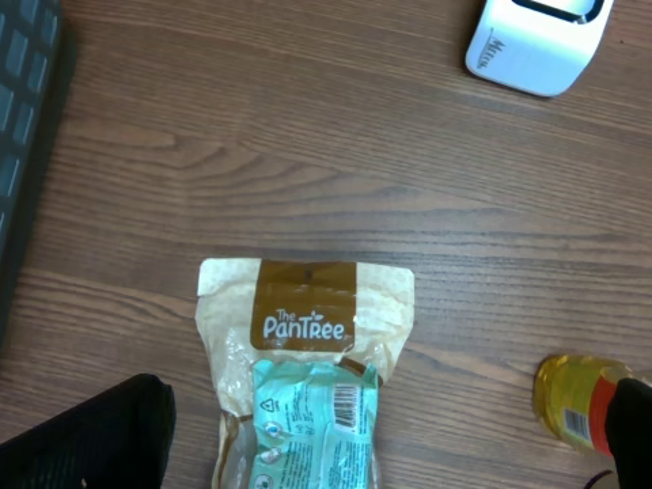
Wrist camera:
In a NumPy image array indexed as img[row, col] with row 0 at the top, is the row index of the white scanner smaller than that of the barcode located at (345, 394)?
Yes.
Moving a pointer rightward across the image, is the snack pouch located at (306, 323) reached after the white scanner?
No.
To help a person at the camera spot the barcode, should I tell them it's left or right of the white scanner?
Left.
Measuring in pixels up from the bottom edge of the photo, is the barcode at a lesser height than the white scanner?
Yes.
